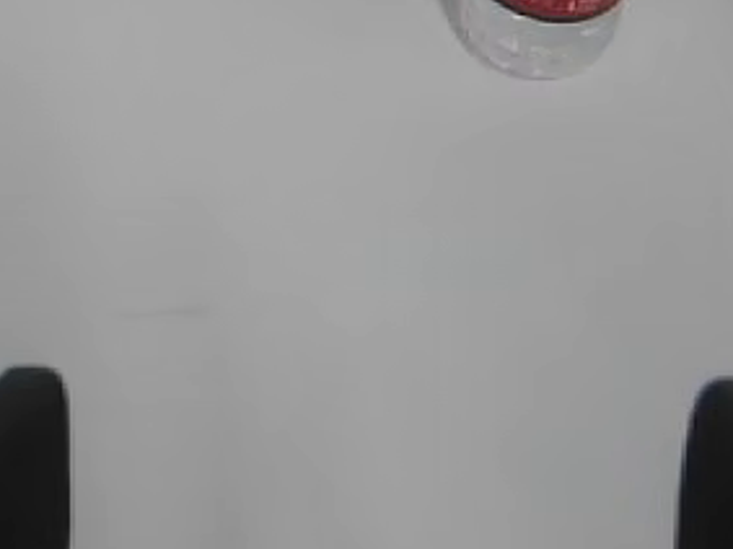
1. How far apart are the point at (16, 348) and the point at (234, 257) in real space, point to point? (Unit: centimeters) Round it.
Around 7 centimeters.
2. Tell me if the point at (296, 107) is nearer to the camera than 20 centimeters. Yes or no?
no
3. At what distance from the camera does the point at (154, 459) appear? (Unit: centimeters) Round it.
It's roughly 39 centimeters from the lens.
